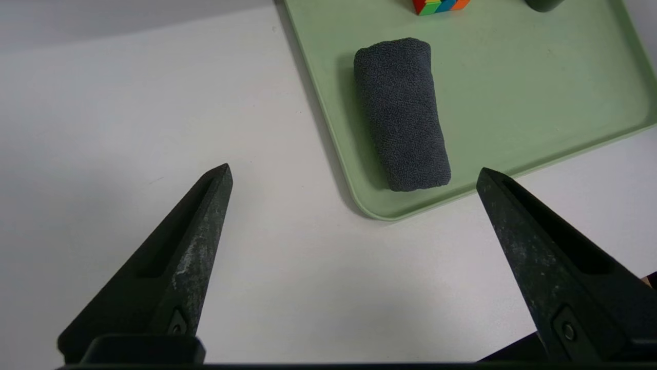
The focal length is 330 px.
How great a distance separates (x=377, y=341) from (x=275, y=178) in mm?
161

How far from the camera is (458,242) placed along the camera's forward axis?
305 millimetres

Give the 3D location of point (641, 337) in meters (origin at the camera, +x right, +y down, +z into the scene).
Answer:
(0.058, 0.028, 0.061)

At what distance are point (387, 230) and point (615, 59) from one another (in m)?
0.342

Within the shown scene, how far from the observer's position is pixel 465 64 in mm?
335

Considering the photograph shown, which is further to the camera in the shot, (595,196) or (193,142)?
(595,196)

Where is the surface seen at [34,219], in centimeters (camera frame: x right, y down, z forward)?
(-21.8, 2.4, 24.3)

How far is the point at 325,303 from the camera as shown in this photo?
0.896 feet

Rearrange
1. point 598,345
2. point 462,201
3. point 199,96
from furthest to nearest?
point 462,201 → point 199,96 → point 598,345

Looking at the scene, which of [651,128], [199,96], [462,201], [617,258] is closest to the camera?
[199,96]

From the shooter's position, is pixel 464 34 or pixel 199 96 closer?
pixel 199 96

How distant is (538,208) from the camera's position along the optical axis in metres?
0.095

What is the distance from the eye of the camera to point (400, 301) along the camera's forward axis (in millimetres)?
286

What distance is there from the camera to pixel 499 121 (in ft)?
1.086

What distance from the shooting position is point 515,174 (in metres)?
0.322

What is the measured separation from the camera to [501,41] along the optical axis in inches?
13.72

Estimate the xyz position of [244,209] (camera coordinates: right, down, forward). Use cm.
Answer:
(-6.9, 1.8, 27.3)

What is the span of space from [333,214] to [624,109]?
353 mm

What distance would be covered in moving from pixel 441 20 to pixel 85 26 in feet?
1.075

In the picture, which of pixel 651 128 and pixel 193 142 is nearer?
pixel 193 142

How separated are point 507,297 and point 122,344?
0.329 meters

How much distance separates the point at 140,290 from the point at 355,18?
0.318 m

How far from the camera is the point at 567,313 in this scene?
76 mm
